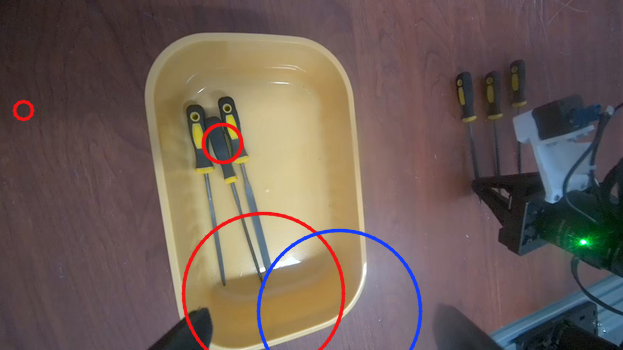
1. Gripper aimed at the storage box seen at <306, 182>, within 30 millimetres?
no
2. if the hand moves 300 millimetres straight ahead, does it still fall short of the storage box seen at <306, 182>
no
